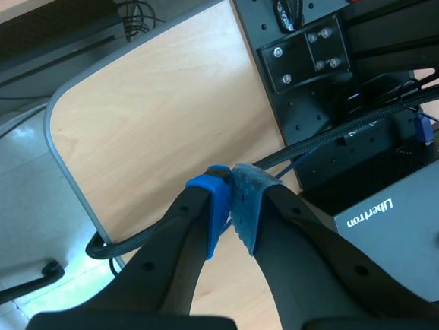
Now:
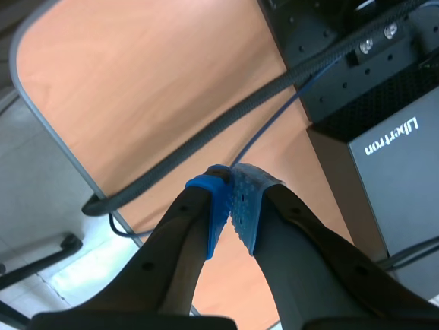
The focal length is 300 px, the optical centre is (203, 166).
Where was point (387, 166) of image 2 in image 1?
[366, 238]
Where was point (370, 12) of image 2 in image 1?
[356, 103]
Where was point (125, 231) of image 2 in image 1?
hidden
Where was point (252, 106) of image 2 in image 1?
hidden
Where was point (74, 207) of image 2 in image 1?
[60, 233]
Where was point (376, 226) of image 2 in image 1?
hidden
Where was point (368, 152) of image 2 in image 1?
[350, 225]
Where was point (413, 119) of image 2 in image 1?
[389, 200]
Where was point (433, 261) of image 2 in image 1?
hidden
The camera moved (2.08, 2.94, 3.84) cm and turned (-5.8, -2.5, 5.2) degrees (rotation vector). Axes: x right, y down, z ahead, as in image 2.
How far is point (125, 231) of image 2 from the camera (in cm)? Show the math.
Same point in image 1: hidden, so can't triangulate
Depth by eye ~ 35.0 cm
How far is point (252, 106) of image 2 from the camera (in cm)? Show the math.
Same point in image 1: hidden, so can't triangulate
Depth by eye ~ 29.2 cm
